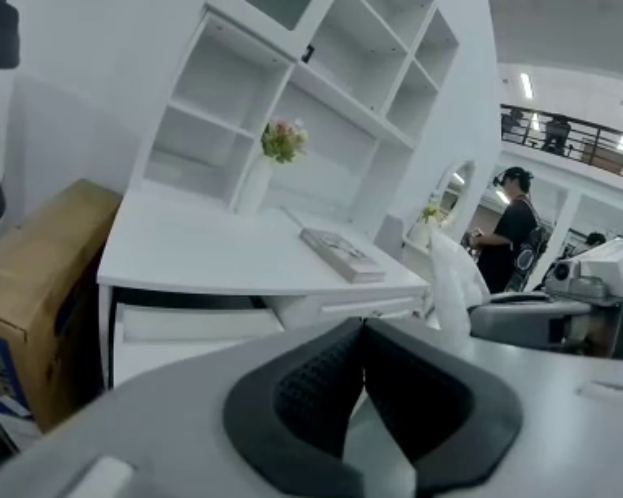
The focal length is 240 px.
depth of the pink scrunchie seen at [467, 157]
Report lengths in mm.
This photo doesn't show any pink scrunchie.

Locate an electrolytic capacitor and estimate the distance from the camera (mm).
I don't see any electrolytic capacitor in this image.

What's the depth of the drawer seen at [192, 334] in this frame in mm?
552 mm

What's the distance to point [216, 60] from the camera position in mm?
695 mm

